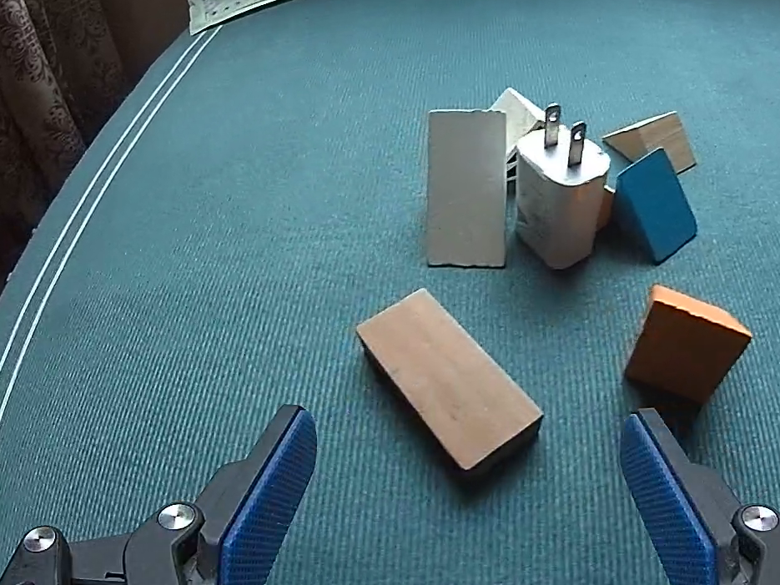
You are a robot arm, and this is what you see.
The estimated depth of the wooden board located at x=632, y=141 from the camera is 0.223 meters.
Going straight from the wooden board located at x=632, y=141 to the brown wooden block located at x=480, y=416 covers 0.150 meters.
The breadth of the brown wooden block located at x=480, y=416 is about 0.027 meters.
